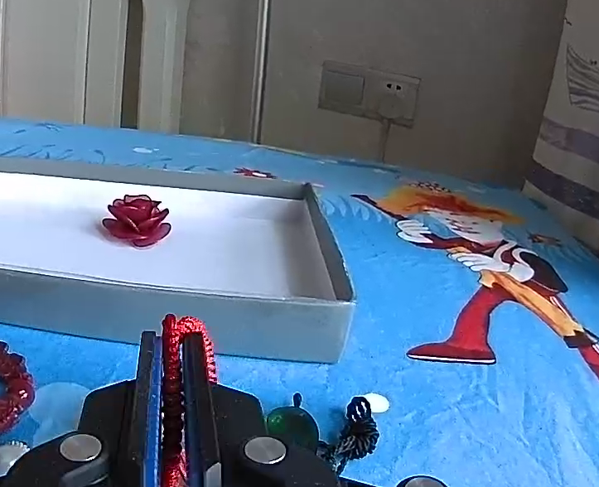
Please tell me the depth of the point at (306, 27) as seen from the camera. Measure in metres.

Roughly 0.869 metres.

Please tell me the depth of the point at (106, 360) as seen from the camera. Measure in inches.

Roughly 8.0 inches.

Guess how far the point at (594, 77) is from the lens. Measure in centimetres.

Roughly 53.4 centimetres.

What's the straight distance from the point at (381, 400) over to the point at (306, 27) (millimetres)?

Roughly 796 millimetres.

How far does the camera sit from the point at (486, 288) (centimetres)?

Roughly 33.5 centimetres.

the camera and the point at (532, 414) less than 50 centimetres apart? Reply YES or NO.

YES.

